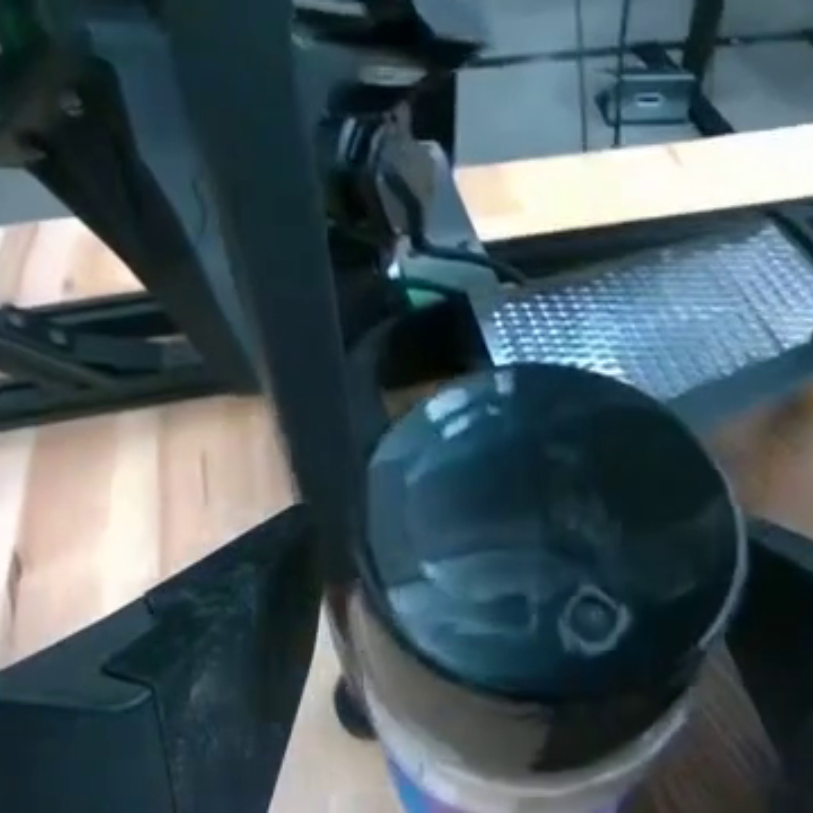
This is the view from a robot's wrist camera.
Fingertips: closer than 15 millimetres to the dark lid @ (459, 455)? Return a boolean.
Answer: false
